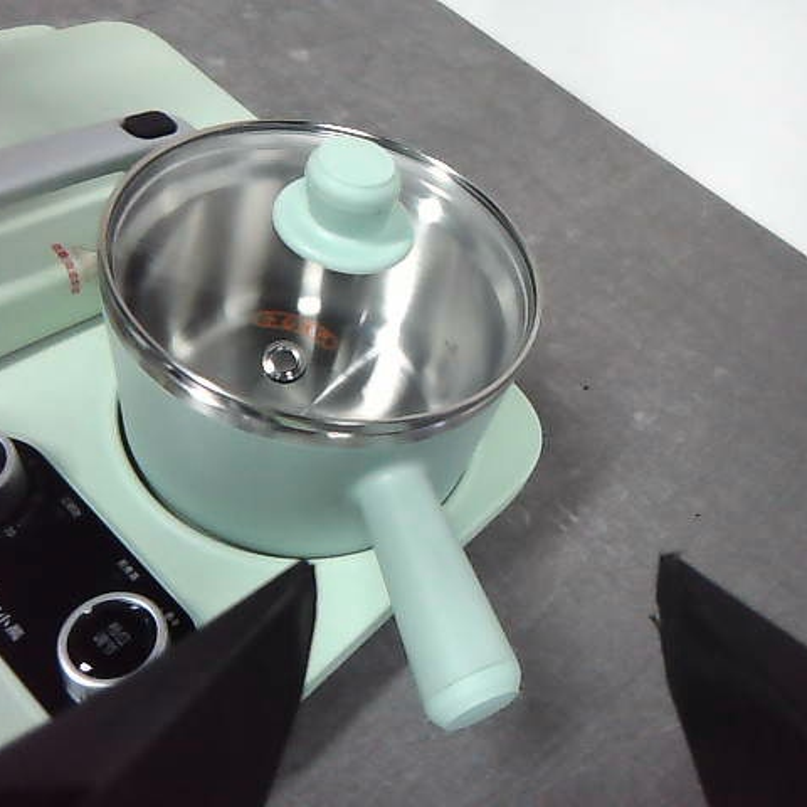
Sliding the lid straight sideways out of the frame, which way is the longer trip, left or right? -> right
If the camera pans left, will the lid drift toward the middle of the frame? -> yes
